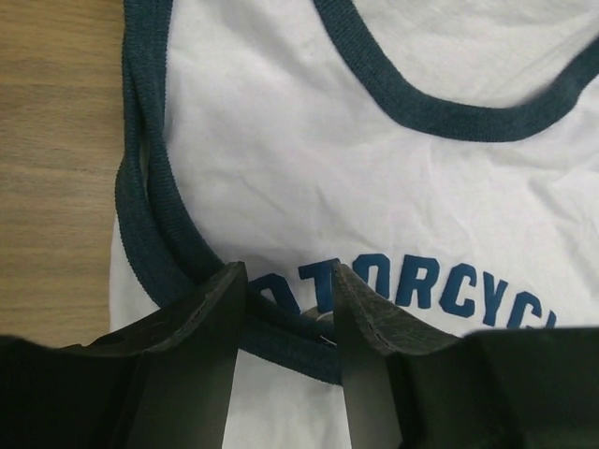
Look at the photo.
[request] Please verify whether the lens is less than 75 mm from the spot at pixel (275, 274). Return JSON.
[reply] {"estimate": false}
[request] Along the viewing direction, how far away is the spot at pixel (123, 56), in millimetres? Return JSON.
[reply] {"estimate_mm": 131}
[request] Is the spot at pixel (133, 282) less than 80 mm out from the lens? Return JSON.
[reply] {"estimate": false}
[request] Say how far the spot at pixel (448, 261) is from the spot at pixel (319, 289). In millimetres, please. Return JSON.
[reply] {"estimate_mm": 70}
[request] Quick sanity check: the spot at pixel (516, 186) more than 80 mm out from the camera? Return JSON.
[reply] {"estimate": true}
